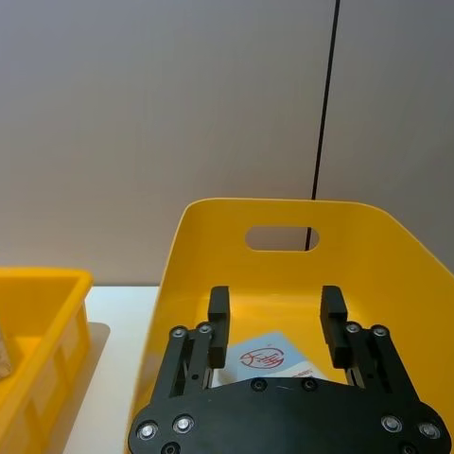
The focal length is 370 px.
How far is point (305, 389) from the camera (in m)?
0.12
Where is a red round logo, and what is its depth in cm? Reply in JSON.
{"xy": [262, 358], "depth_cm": 33.7}
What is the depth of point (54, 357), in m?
0.26
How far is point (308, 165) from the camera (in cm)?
39.4
